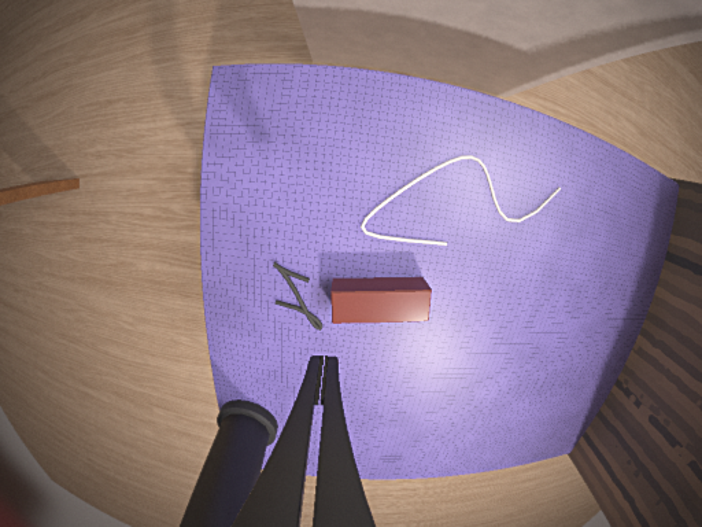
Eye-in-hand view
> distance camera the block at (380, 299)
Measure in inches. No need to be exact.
11 in
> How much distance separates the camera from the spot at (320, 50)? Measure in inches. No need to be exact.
31 in
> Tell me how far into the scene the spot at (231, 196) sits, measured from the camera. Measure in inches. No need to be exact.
11 in
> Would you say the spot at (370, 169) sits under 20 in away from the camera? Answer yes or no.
Yes
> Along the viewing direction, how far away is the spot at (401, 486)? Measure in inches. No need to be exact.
63 in
